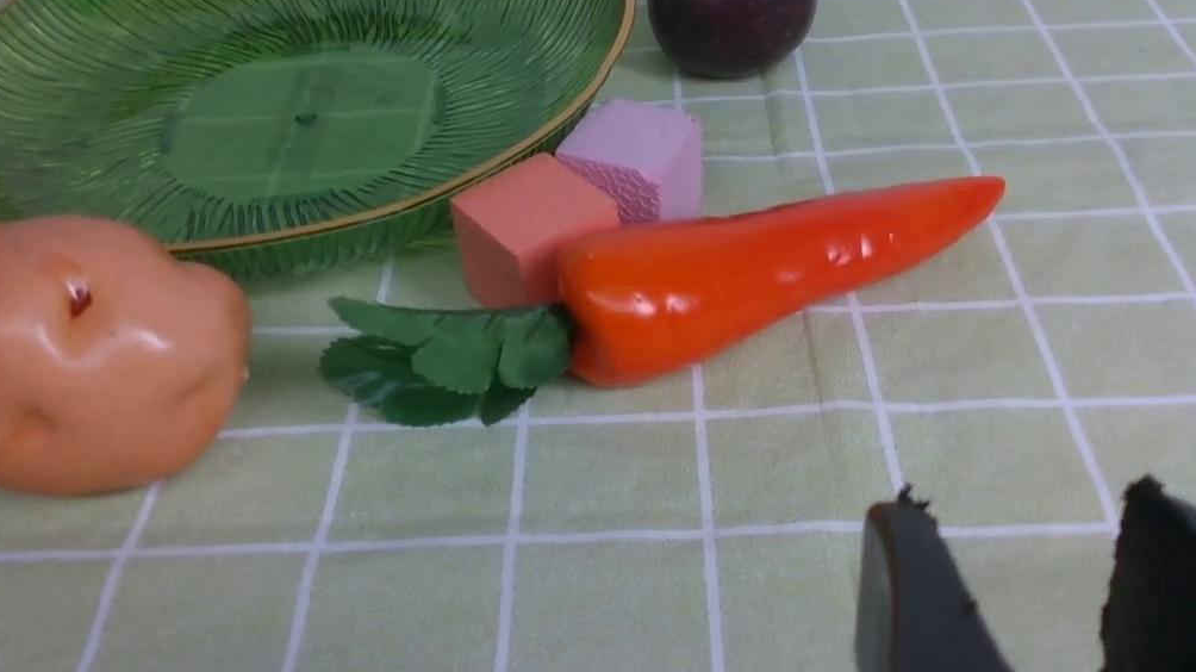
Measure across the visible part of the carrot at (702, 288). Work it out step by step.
Physical size ≈ 19.7 cm
Opposite edges: (327, 382), (985, 218)
Size in the image = √((985 - 327)² + (382 - 218)²) = 678 px
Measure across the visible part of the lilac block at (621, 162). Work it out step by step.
Physical size ≈ 4.5 cm
Opposite edges: (562, 162), (702, 162)
Size in the image = 702 - 562 = 140 px
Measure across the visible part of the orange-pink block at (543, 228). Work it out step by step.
Physical size ≈ 4.9 cm
Opposite edges: (463, 269), (609, 196)
Size in the image = √((609 - 463)² + (269 - 196)²) = 163 px
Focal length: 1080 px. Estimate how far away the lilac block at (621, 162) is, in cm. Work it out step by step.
Depth = focal length × physical size / size in the image = 1080 × 4.5 / 140 = 34.7 cm
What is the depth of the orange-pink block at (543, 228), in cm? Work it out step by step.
Depth = focal length × physical size / size in the image = 1080 × 4.9 / 163 = 32.5 cm
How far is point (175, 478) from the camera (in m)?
0.287
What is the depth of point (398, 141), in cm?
39.6
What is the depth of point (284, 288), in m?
0.339
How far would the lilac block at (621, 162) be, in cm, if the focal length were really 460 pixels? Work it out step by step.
Depth = focal length × physical size / size in the image = 460 × 4.5 / 140 = 14.8 cm
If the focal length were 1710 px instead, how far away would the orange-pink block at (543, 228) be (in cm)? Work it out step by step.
Depth = focal length × physical size / size in the image = 1710 × 4.9 / 163 = 51.4 cm
